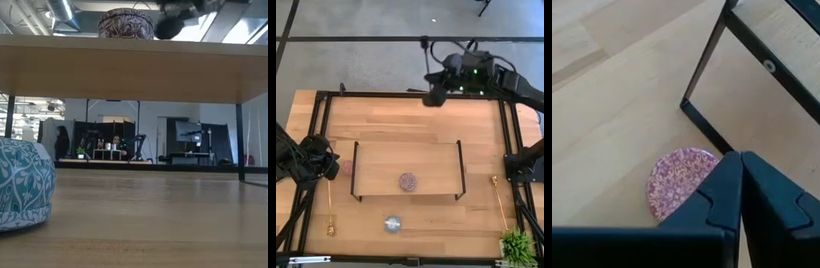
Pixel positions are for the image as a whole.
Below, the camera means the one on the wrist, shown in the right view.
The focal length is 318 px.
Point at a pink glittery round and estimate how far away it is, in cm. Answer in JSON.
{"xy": [676, 182], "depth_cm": 23.0}
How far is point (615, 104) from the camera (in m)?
0.280
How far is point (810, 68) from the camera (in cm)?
15.8
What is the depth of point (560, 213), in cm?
24.4
